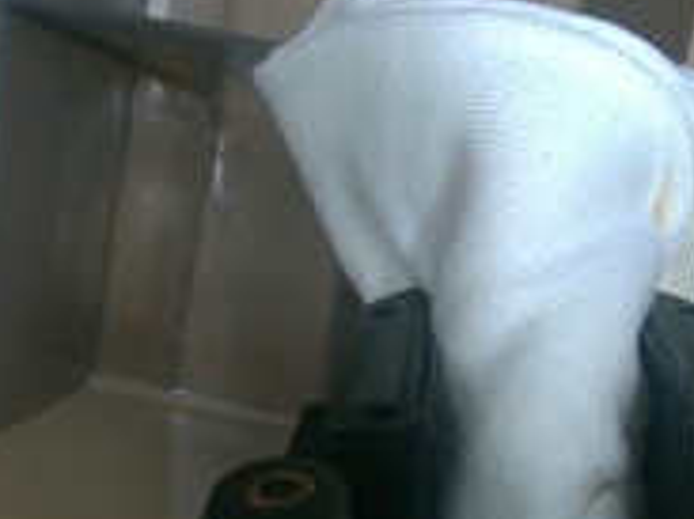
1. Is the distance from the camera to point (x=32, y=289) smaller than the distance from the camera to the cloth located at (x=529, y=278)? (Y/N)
N
